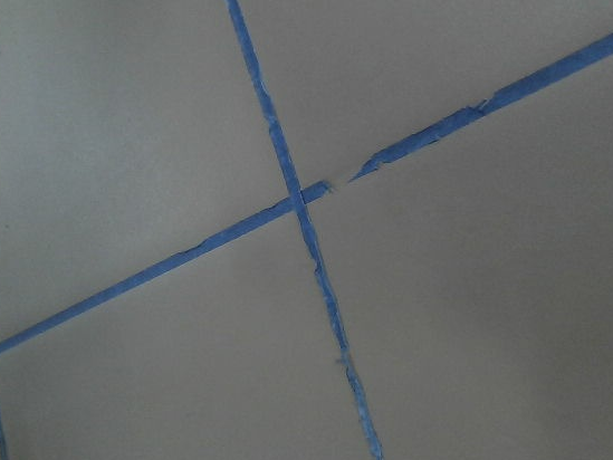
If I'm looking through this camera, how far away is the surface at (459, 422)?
28.6 cm
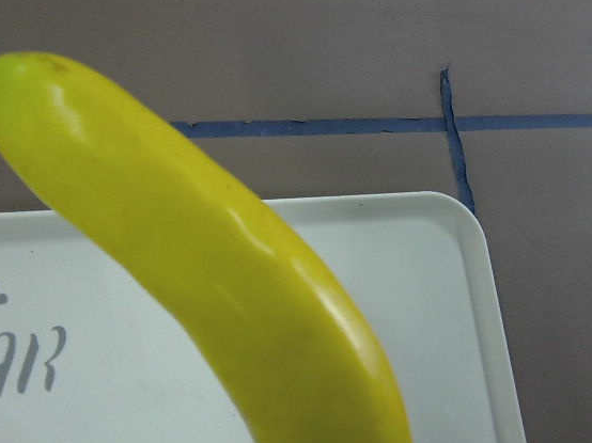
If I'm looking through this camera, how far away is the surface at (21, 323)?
23.9 cm
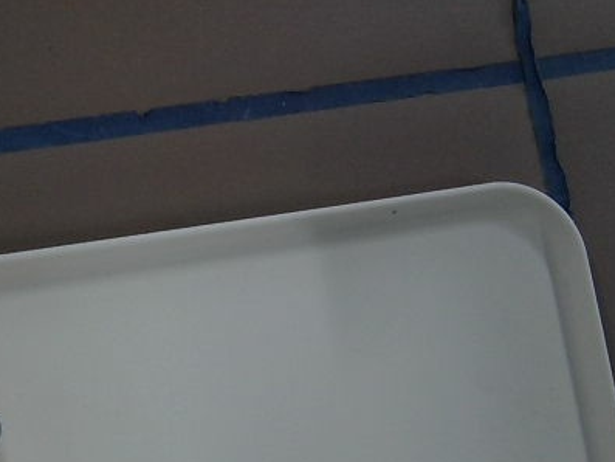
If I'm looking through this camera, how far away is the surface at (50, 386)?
25.7 cm
